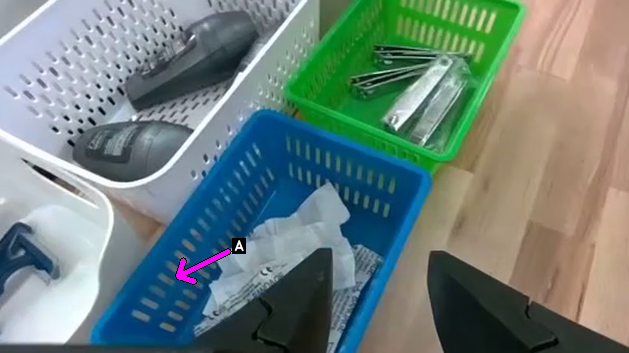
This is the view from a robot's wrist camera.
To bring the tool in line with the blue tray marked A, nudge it left.
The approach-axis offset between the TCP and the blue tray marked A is 8.9 cm.
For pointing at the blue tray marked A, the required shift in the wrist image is down.
